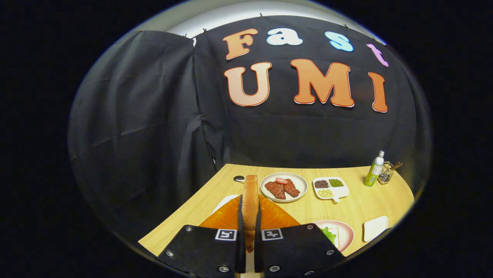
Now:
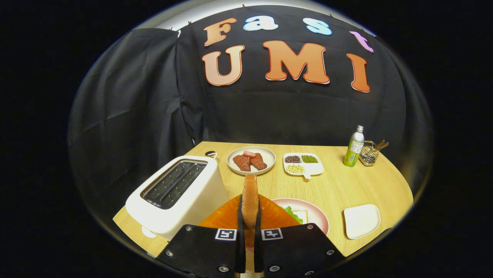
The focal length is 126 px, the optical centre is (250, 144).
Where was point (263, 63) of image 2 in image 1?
[290, 83]
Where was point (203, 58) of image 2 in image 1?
[225, 73]
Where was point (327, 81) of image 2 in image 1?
[352, 104]
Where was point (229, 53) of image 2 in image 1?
[255, 71]
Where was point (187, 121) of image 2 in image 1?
[208, 140]
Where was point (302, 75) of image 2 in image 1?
[329, 99]
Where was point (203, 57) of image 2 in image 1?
[225, 72]
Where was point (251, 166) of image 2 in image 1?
[285, 193]
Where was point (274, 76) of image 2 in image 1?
[302, 99]
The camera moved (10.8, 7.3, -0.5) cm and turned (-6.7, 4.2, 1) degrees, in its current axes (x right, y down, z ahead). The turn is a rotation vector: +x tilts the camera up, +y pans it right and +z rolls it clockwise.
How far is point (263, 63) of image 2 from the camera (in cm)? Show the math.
Same point in image 1: (290, 83)
Lens distortion: too large to triangulate
Estimated depth ≈ 59.0 cm
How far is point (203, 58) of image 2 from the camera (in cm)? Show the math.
Same point in image 1: (225, 73)
Lens distortion: too large to triangulate
Estimated depth ≈ 66.3 cm
